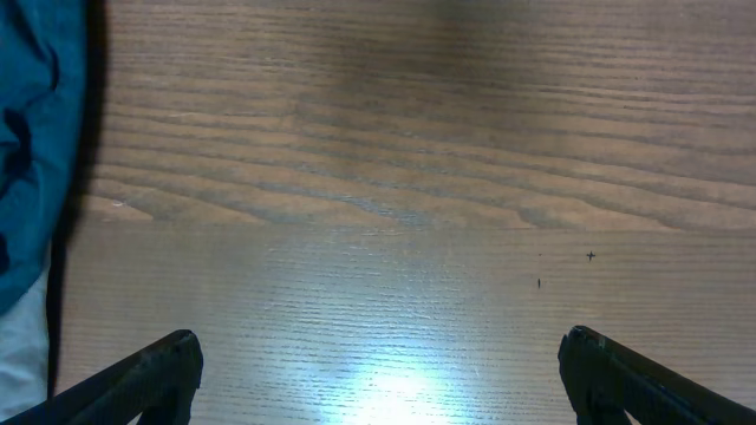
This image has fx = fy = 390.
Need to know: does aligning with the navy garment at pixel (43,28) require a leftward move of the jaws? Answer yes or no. Yes.
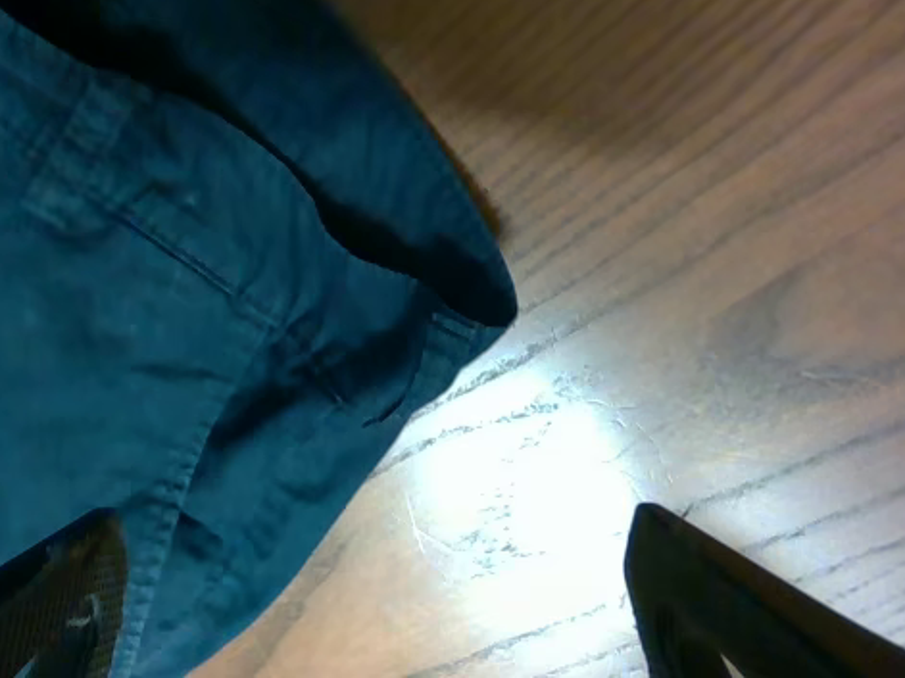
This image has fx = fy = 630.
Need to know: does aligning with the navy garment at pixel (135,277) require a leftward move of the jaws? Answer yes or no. Yes.
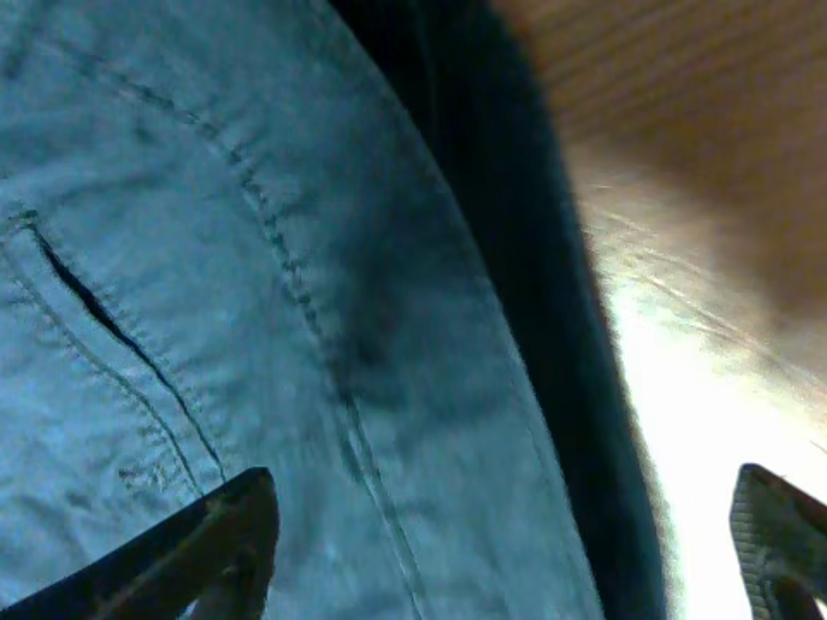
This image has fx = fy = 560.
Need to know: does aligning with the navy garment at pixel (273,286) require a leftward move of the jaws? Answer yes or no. Yes.
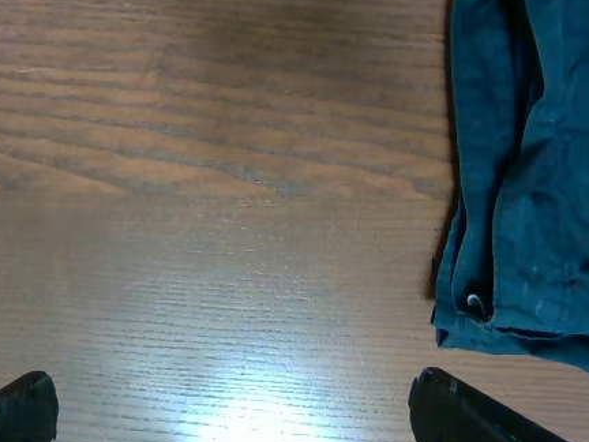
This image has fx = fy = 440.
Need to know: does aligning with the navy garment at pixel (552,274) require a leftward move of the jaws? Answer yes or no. No.
